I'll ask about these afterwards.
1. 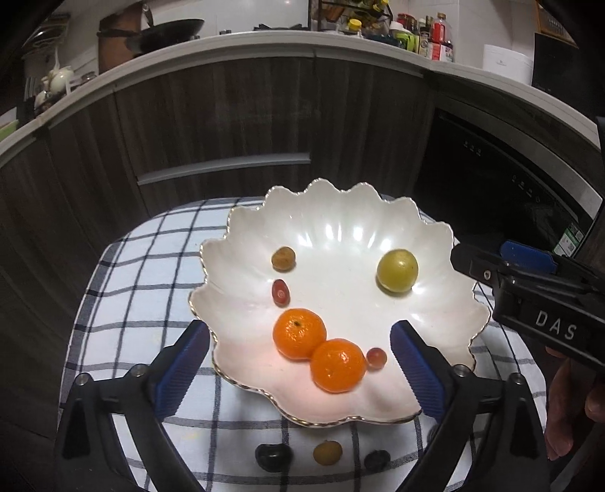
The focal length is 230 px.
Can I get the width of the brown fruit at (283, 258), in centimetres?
2.8

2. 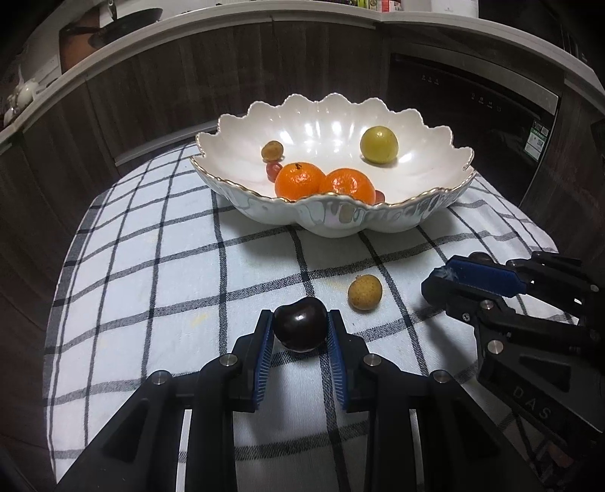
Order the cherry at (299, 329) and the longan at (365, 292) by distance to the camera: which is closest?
cherry

